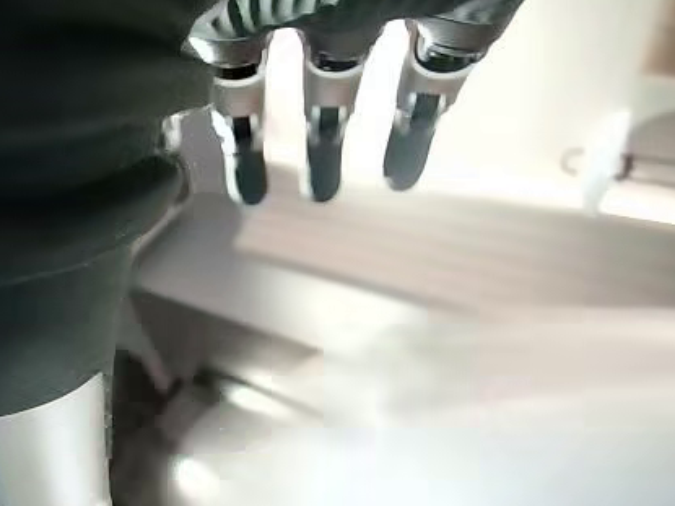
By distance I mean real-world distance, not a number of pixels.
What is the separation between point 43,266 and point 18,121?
0.059 ft

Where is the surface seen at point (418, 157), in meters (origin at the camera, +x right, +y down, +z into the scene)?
(0.025, -0.030, 0.179)

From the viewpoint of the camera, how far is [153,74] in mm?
62

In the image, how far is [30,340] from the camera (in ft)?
0.228

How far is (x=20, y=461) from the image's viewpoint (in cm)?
7.8

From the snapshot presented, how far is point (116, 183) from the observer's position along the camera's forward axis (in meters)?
0.067

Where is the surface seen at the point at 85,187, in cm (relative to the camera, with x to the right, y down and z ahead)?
(-3.2, -0.9, 6.3)

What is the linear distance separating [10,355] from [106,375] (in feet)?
0.067

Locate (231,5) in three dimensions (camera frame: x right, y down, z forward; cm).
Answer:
(-1.8, -4.1, 9.1)

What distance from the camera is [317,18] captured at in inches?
4.05

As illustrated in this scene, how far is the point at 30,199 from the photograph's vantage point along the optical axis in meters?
0.059

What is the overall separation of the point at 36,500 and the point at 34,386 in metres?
0.026

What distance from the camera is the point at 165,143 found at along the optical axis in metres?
0.084

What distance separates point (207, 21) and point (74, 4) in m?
0.054

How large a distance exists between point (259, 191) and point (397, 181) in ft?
0.156

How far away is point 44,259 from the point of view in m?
0.060

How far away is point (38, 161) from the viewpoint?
0.188 feet
